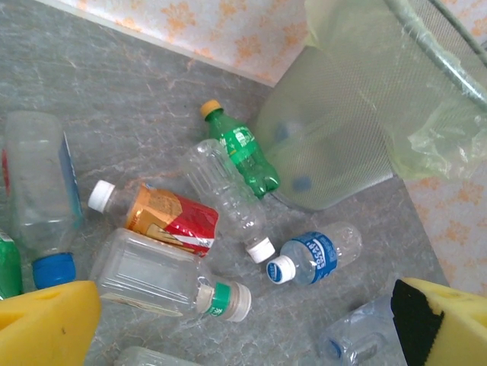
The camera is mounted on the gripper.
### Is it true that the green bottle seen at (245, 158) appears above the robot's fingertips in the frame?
Yes.

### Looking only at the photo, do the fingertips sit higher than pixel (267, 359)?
Yes.

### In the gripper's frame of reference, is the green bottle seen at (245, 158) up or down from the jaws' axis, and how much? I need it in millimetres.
Move 75 millimetres down.

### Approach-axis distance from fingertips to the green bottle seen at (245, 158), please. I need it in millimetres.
Close to 314 millimetres.

